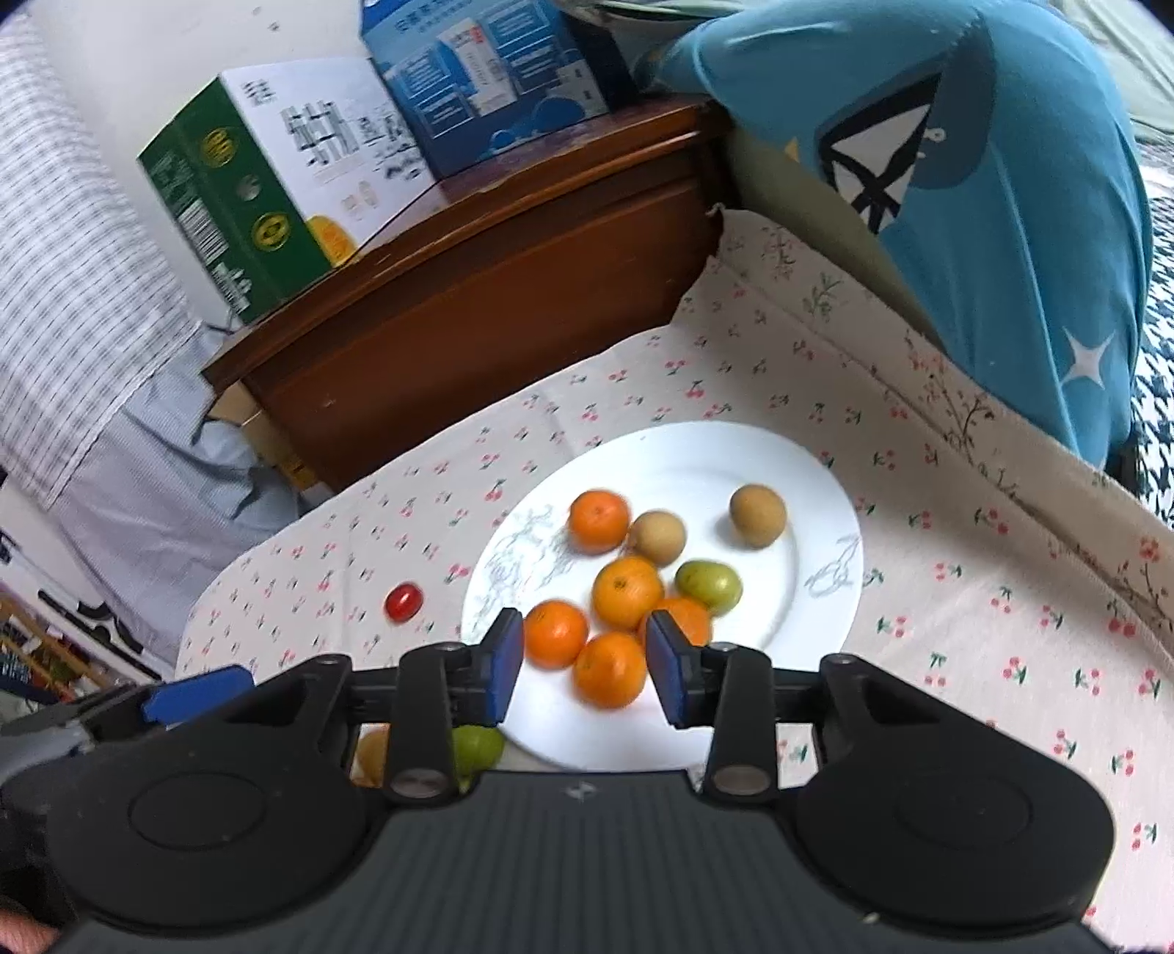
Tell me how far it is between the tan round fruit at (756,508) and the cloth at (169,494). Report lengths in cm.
68.3 cm

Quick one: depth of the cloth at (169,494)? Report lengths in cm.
55.6 cm

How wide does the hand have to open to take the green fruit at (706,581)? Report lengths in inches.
0.8 in

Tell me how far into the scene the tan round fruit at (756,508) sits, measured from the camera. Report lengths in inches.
9.6 in

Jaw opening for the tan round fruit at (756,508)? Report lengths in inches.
1.0 in

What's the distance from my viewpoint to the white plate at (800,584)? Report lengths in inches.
9.0 in

